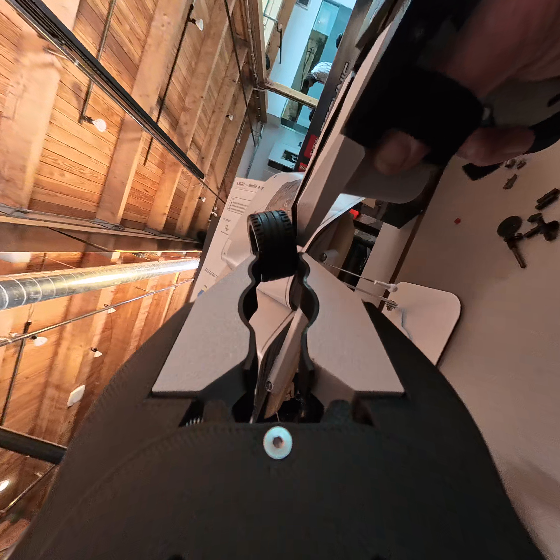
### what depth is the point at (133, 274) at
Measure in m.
3.164 m

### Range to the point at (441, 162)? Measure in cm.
11.5 cm

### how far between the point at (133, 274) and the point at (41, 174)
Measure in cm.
134.5 cm

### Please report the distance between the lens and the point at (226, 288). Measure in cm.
10.2 cm

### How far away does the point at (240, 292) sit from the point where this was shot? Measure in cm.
9.9 cm

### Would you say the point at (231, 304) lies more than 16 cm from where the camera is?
no

